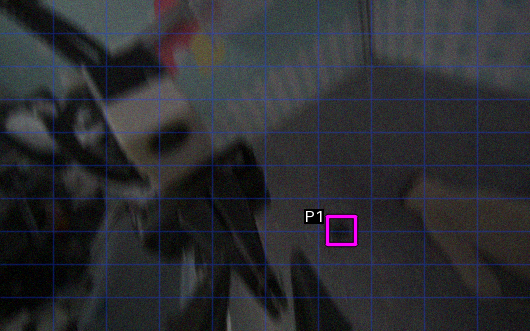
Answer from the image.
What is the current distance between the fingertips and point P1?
Estimated at 32.1 cm.
